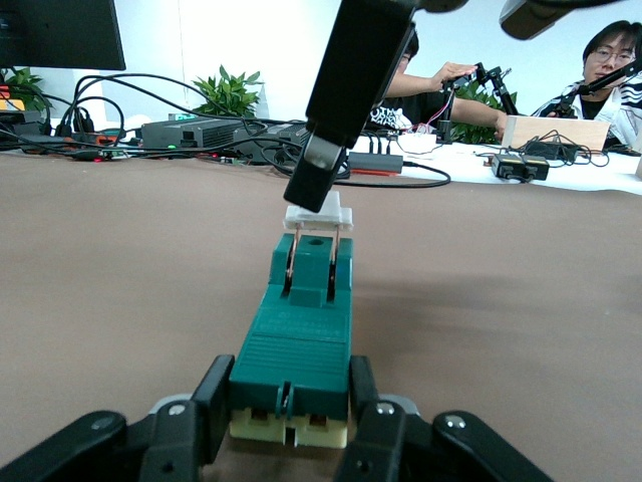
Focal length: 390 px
how far past the point at (324, 135) is the point at (527, 24), depth-wise
Answer: 1.6 inches
how far past the point at (224, 402) is the point at (245, 182), depth-wise
Answer: 15.9 inches
how far past the point at (308, 364) is the point at (162, 382), depth-wise
Answer: 1.1 inches
Please tell me the depth of the point at (444, 295) as seen from the camera.
Answer: 10.4 inches
How much distance lies between the point at (308, 364) and the point at (324, 135), point to point?
Answer: 3.9 inches
Using depth, how far is the point at (444, 295) from the point at (527, 24)?
Answer: 6.6 inches
